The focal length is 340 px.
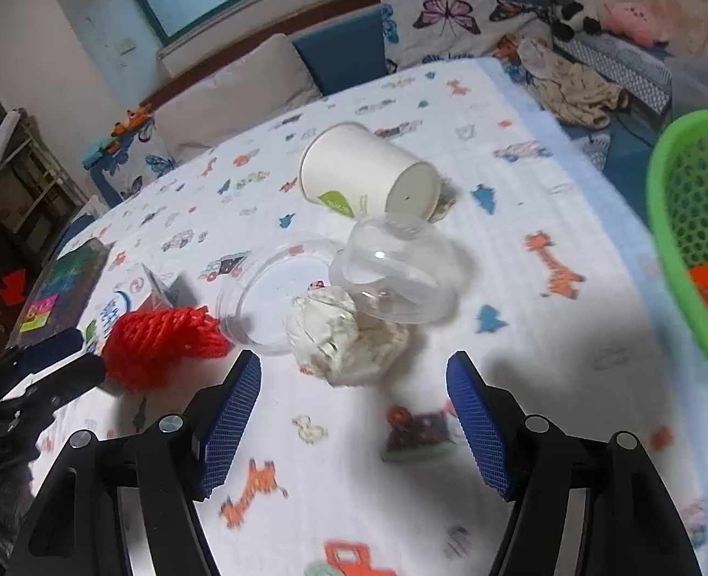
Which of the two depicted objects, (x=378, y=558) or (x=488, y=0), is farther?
(x=488, y=0)

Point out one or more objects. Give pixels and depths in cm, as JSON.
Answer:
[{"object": "crumpled wrapper", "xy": [345, 341], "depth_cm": 13.6}, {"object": "tipped paper cup", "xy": [367, 175], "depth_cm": 20.0}]

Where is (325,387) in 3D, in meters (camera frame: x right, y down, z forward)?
(-0.016, 0.055, 0.182)

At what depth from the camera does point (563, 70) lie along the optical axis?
687 mm

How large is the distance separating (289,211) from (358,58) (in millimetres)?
986

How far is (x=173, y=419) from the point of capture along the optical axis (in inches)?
2.94

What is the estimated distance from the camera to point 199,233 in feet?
1.121

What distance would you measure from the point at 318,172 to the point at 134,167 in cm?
135.5

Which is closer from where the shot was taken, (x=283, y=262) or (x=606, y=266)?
(x=606, y=266)

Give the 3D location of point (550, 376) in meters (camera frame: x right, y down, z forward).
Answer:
(0.095, 0.044, 0.139)

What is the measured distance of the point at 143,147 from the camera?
1.089 metres

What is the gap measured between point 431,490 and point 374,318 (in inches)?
3.37

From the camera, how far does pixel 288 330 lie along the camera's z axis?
150 millimetres

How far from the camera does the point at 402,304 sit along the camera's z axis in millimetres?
157

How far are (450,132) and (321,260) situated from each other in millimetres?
179

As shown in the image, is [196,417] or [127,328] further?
[127,328]

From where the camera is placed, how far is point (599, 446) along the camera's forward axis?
0.215 ft

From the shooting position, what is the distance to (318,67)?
0.999 metres
